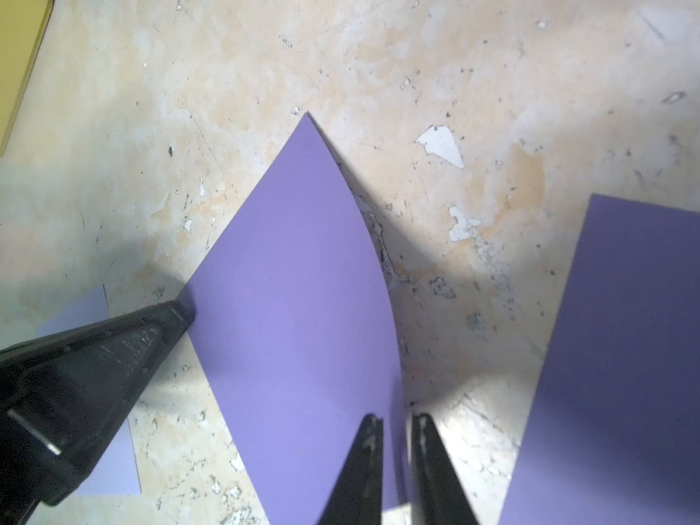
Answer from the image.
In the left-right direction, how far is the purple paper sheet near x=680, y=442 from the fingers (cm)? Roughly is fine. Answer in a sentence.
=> It's 8 cm right.
